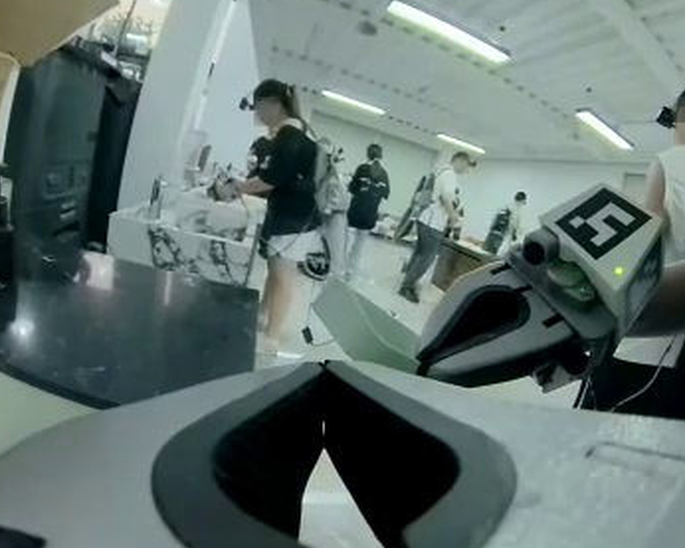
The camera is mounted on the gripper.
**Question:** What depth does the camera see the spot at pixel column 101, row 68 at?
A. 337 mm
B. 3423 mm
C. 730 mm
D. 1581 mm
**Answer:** C

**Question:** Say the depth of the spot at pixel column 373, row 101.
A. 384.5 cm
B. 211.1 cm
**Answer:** A

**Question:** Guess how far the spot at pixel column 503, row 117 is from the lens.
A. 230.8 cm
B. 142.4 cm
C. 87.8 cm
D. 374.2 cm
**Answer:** D

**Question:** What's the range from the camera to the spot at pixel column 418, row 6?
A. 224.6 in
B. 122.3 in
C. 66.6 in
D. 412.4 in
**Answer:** C

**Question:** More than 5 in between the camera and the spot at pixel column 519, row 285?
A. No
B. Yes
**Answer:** B

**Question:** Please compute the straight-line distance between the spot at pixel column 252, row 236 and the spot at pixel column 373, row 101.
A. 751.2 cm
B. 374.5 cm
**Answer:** B

